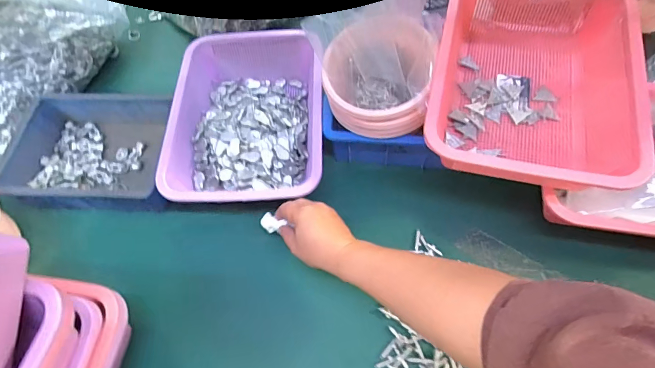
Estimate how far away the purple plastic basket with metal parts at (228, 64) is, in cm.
59.4
